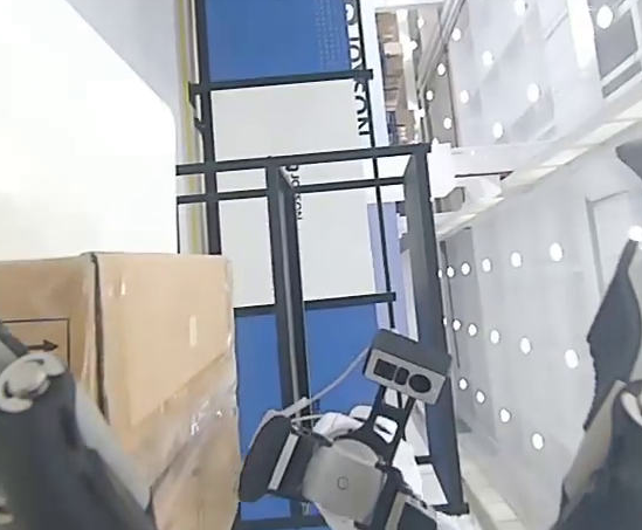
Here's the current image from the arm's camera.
### Where along the depth axis is the spot at pixel column 481, row 421, counting from the camera, in metres? No need to be exact.
6.5 m

### Which one is farther, camera-wise: the spot at pixel column 473, row 117 or the spot at pixel column 227, row 385?
the spot at pixel column 473, row 117

### Estimate the distance from the camera to the spot at pixel column 414, row 346. Use metres. No need to be exact.
0.4 m

### Along the viewing direction, how far away is the spot at pixel column 74, row 55, in metres? No need to be exact.
0.6 m

### What's the depth to the spot at pixel column 538, row 412, in metres? No need to be exact.
6.0 m

### Determine whether the spot at pixel column 239, row 39 is positioned at a distance of less than 1.4 m from the camera. Answer yes or no.
no

### Say how far the spot at pixel column 473, row 117 is from the spot at pixel column 481, row 421. Use metres. No need to be exact.
3.5 m

